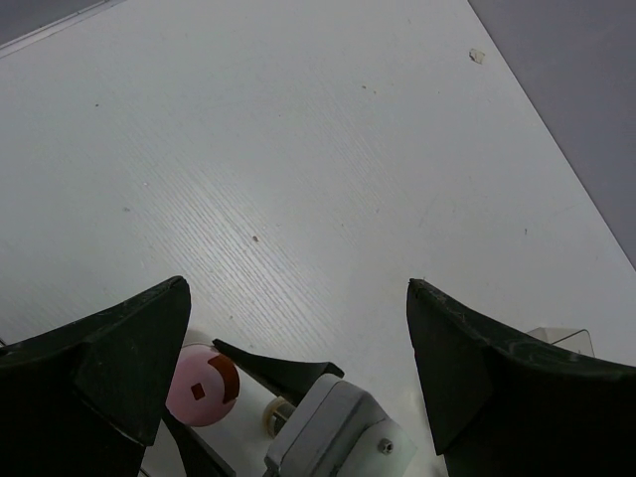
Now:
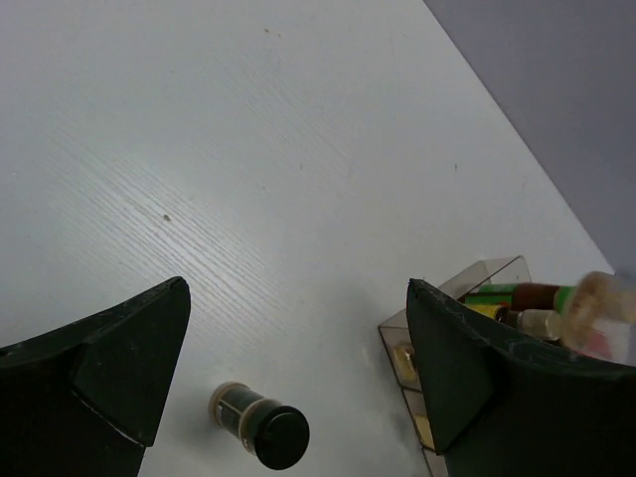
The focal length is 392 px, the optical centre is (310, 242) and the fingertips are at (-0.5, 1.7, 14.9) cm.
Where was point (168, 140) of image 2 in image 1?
[267, 172]
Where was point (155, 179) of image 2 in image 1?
[251, 203]
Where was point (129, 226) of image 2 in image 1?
[224, 240]
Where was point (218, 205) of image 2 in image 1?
[299, 234]
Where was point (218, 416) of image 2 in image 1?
[270, 427]
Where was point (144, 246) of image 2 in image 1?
[233, 260]
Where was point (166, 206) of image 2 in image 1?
[256, 228]
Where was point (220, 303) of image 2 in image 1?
[288, 323]
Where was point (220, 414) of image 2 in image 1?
[273, 425]
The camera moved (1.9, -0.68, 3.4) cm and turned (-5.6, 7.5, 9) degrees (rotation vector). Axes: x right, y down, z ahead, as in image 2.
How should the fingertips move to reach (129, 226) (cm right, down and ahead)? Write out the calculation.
Match in image 1: (224, 240)
Lens distortion: small
With the camera's turn undone = (224, 240) rotated by (5.6, -7.5, -9) degrees = (166, 219)
Disparity in x = 166 - 129 = 37 px
Pixels from centre = 166 - 310 = -144 px
Depth = (focal length * move right - pixels from centre * move ahead) / disparity = (392 * 1.9 - (-144) * 3.4) / 37 = (744.8 - (-489.6)) / 37 = 1234.4 / 37 = 33.4 cm
Right of the camera = (x - centre x) * depth / focal length = (129 - 310) * 33.4 / 392 = -15.4 cm
Down from the camera = (y - centre y) * depth / focal length = (226 - 242) * 33.4 / 392 = -1.4 cm
From the fingertips = (right, down, depth) - fingertips = (-15.4, -1.4, 33.4) - (-0.5, 1.7, 14.9) = (-14.9, -3.1, 18.5) cm
Would closing now pinch that exact spot? no
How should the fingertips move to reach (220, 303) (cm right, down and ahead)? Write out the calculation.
Match in image 1: (288, 323)
Lens distortion: small
With the camera's turn undone = (288, 323) rotated by (5.6, -7.5, -9) degrees = (247, 291)
Disparity in x = 247 - 220 = 27 px
Pixels from centre = 247 - 310 = -63 px
Depth = (focal length * move right - pixels from centre * move ahead) / disparity = (392 * 1.9 - (-63) * 3.4) / 27 = (744.8 - (-214.2)) / 27 = 959 / 27 = 35.5 cm
Right of the camera = (x - centre x) * depth / focal length = (220 - 310) * 35.5 / 392 = -8.2 cm
Down from the camera = (y - centre y) * depth / focal length = (303 - 242) * 35.5 / 392 = 5.5 cm
From the fingertips = (right, down, depth) - fingertips = (-8.2, 5.5, 35.5) - (-0.5, 1.7, 14.9) = (-7.7, 3.8, 20.6) cm
Would closing now pinch that exact spot? no
